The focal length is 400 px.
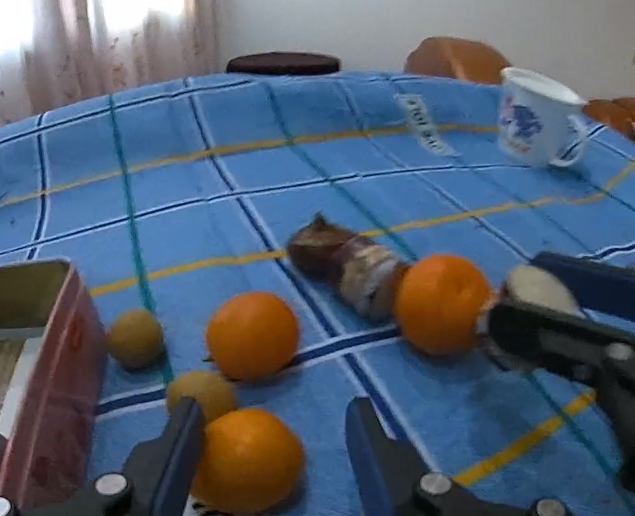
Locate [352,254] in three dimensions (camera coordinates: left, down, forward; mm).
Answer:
(-17, -2, 191)

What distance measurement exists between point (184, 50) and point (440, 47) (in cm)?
130.2

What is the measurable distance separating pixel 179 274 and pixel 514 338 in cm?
17.3

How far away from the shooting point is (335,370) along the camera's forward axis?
6.61 inches

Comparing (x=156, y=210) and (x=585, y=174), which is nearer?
(x=156, y=210)

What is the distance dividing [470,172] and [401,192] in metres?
0.100

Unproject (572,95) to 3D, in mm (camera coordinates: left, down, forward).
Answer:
(-299, -196, 368)

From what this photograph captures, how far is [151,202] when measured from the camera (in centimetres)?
28.1

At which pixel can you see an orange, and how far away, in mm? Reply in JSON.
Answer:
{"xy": [248, 460], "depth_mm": 106}

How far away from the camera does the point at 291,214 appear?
27.1 centimetres

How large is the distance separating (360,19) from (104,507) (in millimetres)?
2572

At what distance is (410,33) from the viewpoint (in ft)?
6.974

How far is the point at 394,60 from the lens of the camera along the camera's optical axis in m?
2.230

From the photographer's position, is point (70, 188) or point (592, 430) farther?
point (70, 188)

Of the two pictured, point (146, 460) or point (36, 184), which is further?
point (36, 184)

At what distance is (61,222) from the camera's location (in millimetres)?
260

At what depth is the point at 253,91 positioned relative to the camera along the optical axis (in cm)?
37.0

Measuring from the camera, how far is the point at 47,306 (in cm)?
16.2
